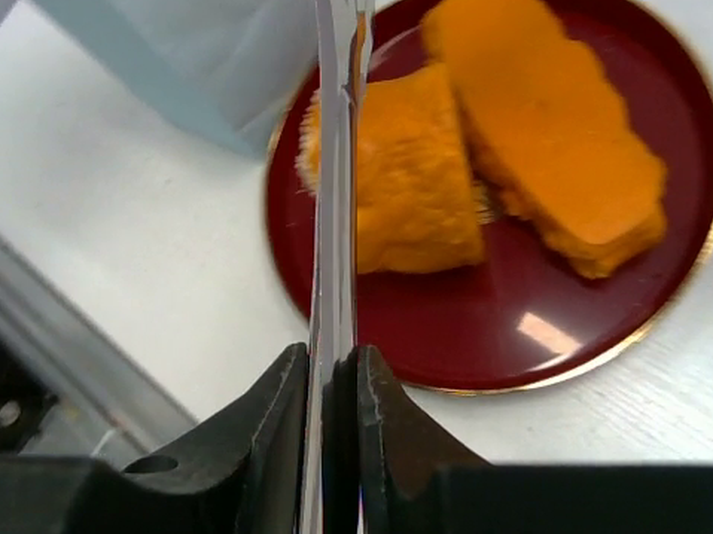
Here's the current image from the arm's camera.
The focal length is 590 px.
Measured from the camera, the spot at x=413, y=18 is 18 inches away.
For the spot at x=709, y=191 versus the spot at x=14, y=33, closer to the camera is the spot at x=709, y=191.
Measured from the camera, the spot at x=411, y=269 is 14 inches away.
